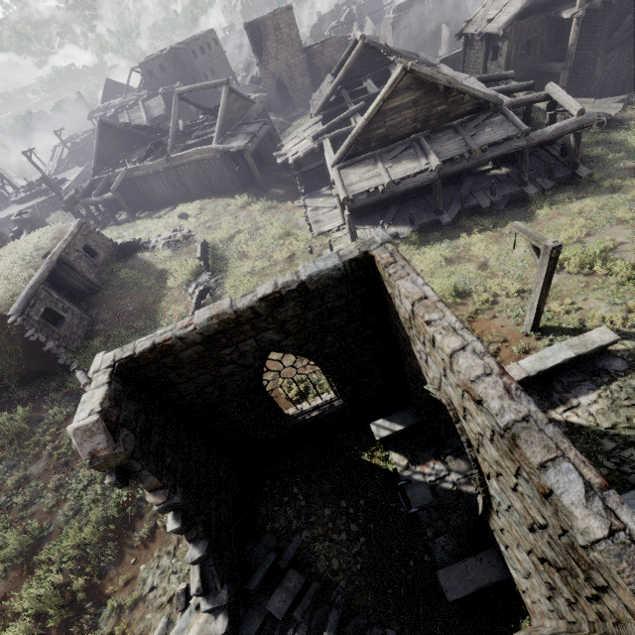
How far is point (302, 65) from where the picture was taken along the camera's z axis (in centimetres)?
3988

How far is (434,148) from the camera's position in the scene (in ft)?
50.7

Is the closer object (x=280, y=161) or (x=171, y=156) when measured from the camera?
(x=280, y=161)

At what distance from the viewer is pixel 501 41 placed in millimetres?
21812

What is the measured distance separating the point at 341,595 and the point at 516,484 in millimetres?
5354

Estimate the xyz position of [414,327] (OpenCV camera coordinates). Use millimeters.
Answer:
(1534, 165, 5035)

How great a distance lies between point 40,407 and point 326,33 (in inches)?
3718

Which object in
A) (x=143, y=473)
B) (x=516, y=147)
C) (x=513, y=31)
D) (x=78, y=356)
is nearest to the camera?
(x=143, y=473)

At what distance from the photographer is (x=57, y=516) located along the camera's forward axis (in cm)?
928

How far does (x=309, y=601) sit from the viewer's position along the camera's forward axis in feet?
21.2

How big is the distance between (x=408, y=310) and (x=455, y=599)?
5.44 m

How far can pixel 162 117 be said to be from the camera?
3762 centimetres

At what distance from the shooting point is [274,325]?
6.32m

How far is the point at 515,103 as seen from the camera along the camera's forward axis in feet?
50.9

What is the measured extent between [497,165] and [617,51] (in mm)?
13587

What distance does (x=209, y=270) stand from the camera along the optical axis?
17.8 metres

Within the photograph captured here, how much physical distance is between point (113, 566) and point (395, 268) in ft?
33.7

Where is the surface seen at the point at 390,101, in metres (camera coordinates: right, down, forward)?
(3.43, -10.14, 14.91)

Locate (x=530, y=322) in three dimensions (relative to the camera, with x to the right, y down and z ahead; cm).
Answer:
(653, 17, 974)

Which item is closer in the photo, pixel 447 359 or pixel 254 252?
pixel 447 359

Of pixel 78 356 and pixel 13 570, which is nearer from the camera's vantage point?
pixel 13 570

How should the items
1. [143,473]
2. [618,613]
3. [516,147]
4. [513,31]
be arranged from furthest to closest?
[513,31], [516,147], [143,473], [618,613]

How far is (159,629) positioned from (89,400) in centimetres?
577
